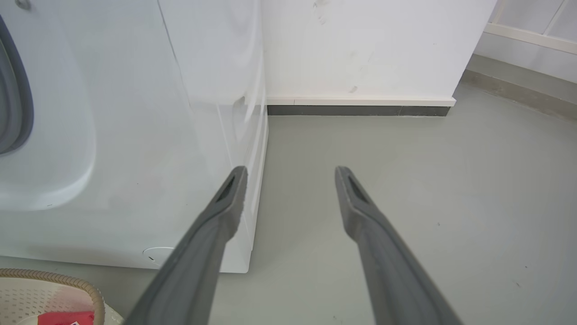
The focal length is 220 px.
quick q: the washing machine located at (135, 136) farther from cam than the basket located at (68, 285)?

No

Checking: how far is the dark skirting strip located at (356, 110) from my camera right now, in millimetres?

About 820 millimeters

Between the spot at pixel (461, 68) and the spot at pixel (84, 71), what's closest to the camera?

The spot at pixel (84, 71)

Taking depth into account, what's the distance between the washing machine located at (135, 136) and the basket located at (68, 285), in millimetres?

About 280 millimeters

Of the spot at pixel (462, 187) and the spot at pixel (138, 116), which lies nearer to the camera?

The spot at pixel (138, 116)

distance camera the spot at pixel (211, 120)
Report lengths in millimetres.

About 212 millimeters

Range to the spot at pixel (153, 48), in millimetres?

About 137 millimeters

